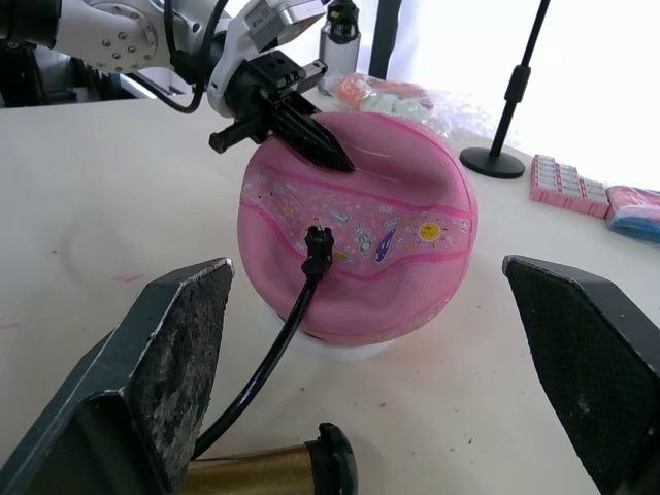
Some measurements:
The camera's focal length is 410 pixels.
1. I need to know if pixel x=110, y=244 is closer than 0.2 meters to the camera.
no
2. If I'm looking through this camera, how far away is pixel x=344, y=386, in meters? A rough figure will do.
0.27 meters
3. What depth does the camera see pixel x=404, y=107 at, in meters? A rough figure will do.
0.68 meters
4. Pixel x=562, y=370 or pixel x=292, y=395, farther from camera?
pixel x=292, y=395
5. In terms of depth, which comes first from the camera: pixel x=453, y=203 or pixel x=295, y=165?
pixel x=453, y=203
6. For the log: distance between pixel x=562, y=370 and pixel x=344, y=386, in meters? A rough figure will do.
0.20 meters
